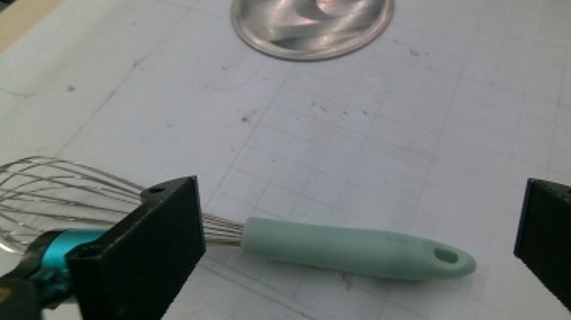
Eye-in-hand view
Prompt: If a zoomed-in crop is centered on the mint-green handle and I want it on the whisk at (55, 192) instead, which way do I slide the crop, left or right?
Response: left

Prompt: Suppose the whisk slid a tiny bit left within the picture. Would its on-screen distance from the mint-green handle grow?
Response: yes

